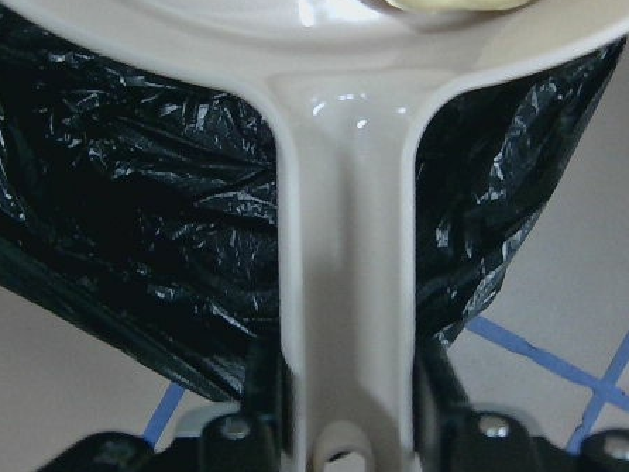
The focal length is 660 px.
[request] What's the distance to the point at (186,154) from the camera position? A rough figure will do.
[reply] About 28 centimeters
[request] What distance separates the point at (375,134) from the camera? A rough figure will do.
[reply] About 15 centimeters
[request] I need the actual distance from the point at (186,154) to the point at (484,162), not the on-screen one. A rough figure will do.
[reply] About 13 centimeters
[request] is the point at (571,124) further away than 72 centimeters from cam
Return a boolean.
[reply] False
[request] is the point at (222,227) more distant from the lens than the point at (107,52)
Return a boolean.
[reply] True
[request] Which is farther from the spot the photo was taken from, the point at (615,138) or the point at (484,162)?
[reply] The point at (615,138)
